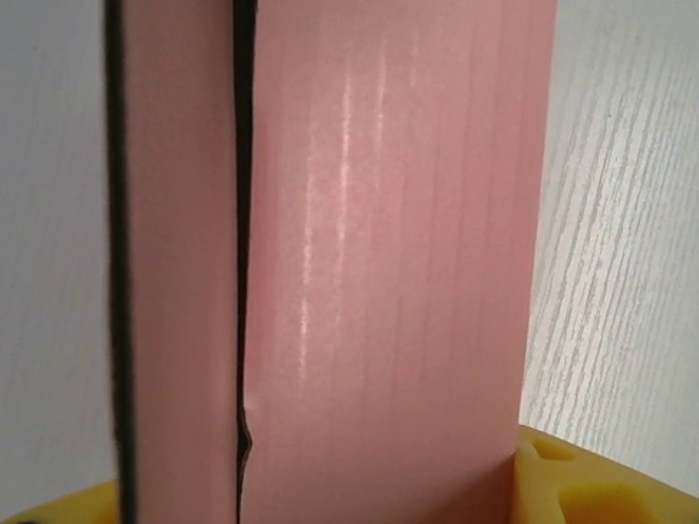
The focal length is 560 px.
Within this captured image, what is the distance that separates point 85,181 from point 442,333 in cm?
14.7

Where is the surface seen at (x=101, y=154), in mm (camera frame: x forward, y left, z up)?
(175, 77, 33)

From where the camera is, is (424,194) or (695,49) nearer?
(424,194)

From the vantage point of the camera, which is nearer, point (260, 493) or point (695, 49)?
point (260, 493)

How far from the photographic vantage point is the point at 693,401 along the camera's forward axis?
0.589 ft

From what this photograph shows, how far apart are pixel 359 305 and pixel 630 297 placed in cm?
14.4

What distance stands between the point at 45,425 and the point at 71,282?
45 mm

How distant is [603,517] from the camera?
7.1cm

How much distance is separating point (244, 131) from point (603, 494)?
63mm

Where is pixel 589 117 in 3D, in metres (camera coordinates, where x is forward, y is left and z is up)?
(0.175, -0.076, 0.046)

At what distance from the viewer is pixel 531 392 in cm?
17.6

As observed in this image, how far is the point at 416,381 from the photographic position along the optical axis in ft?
0.221

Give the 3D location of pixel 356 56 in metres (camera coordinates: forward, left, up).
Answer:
(0.061, -0.001, 0.023)

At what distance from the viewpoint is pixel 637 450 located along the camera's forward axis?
178 millimetres

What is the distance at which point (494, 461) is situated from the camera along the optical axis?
0.234 ft

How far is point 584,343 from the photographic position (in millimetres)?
177

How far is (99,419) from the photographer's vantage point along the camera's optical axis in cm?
17.7

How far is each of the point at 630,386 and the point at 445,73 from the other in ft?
0.499

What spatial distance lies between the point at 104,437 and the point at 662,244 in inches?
7.36

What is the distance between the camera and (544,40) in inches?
2.56
